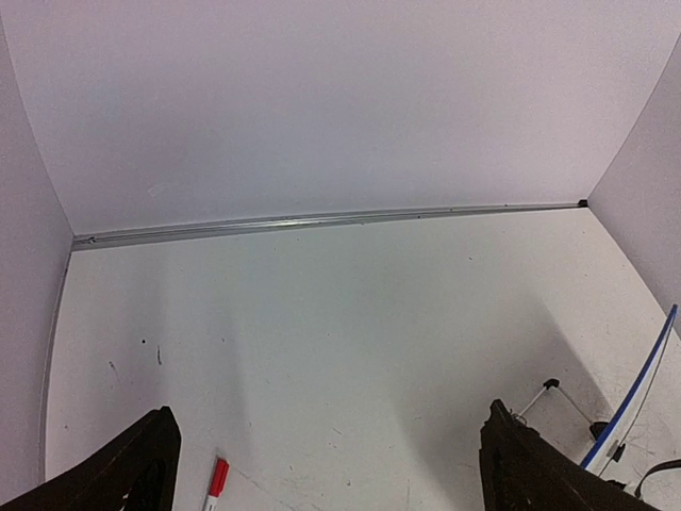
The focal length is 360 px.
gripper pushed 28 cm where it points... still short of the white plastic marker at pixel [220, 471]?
no
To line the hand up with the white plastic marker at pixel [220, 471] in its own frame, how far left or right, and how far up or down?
The alignment correction needed for the white plastic marker at pixel [220, 471] in the gripper frame is 11.5 cm to the left and 25.5 cm down.
